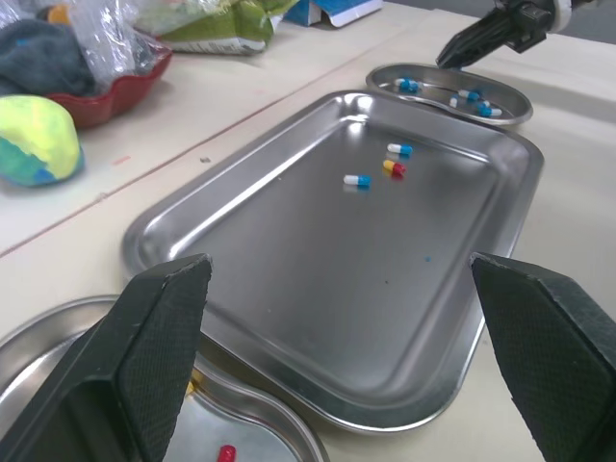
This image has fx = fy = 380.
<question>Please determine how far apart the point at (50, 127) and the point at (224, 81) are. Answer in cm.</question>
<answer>about 23.1cm</answer>
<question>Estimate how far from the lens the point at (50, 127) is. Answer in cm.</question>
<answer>about 27.0cm</answer>
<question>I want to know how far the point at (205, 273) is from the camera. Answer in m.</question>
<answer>about 0.098m</answer>
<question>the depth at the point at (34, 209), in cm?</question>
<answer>about 27.7cm</answer>
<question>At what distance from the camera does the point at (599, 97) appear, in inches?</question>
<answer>about 17.6in</answer>
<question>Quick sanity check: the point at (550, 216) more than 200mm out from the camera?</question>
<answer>yes</answer>
